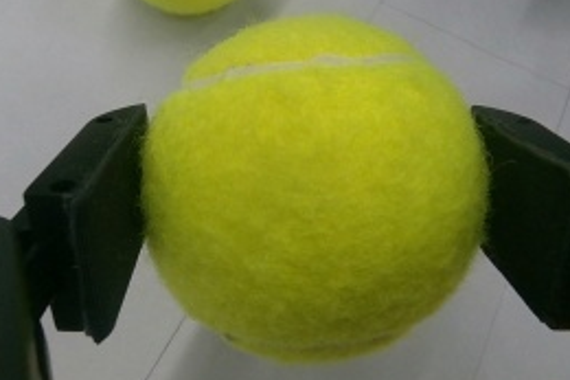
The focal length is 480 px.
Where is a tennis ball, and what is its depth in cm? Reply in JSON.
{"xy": [316, 176], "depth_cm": 7.7}
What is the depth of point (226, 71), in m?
0.088
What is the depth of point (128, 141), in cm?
9.5
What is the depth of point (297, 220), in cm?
7.8
